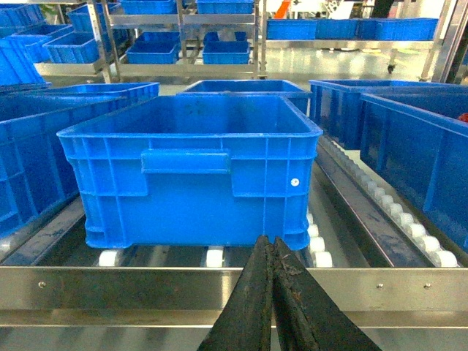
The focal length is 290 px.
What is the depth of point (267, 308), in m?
0.07
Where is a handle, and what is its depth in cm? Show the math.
Pixel: (172, 161)
Edges: (142, 161), (229, 161)
Span in pixels = 229 − 142 = 87 px
True span ≈ 10.2 cm
Depth = focal length × true span ÷ span in pixels = 290 × 10.2 ÷ 87 = 34.0 cm
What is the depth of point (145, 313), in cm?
36.4
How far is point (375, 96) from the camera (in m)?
0.69
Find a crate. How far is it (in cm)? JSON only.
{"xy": [414, 142], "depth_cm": 52.6}
